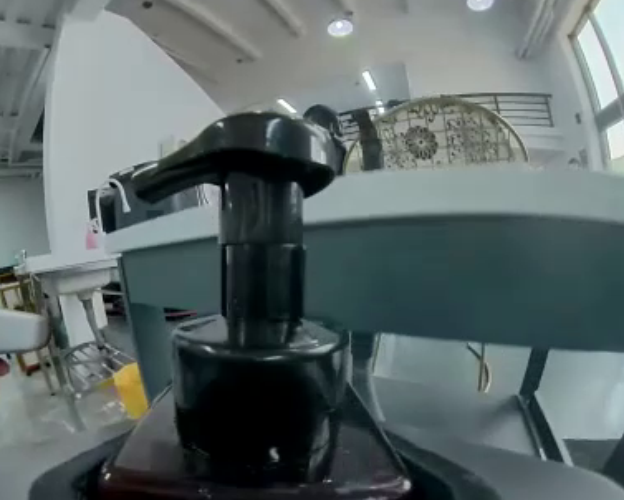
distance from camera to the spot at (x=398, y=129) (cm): 59.3
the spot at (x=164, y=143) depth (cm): 272.7
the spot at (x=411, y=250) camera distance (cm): 16.0
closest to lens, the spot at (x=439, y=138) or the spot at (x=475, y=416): spot at (x=475, y=416)
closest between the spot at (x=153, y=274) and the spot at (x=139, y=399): spot at (x=153, y=274)
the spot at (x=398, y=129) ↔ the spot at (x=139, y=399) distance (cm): 118.4
